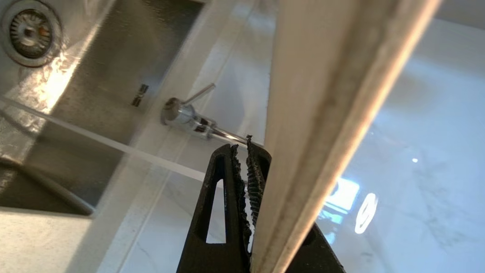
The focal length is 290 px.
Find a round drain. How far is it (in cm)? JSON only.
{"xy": [31, 25], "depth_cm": 50.6}
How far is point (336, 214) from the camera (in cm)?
59.3
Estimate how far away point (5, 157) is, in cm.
55.8
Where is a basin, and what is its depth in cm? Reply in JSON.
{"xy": [5, 159], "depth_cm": 55.9}
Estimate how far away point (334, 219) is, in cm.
59.0
